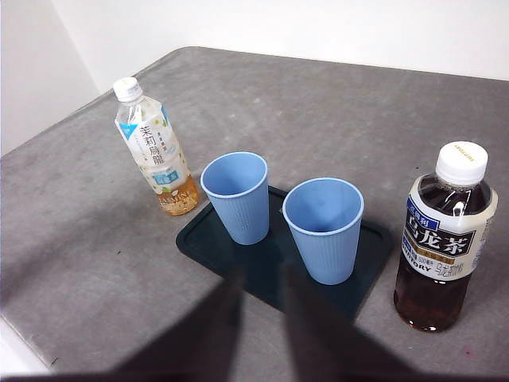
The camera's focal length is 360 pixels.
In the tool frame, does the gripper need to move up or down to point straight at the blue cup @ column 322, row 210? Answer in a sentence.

In the tool frame, pointing straight at the blue cup @ column 322, row 210 requires the gripper to move down.

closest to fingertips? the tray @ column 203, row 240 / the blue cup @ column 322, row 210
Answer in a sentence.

For the tray versus the blue cup @ column 322, row 210, the item nearer the tool tip is the blue cup.

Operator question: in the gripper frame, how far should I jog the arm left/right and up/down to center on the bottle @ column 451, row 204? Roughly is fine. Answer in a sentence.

To line the gripper up with the bottle @ column 451, row 204 in its own frame, it should move 13 cm right and 3 cm down.

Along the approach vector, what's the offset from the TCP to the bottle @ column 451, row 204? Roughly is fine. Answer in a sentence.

The along-axis distance from the fingertips to the bottle @ column 451, row 204 works out to 13 cm.

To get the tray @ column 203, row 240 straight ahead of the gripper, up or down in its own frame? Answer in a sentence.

In the end effector's frame, pointing straight at the tray @ column 203, row 240 requires the gripper to move down.

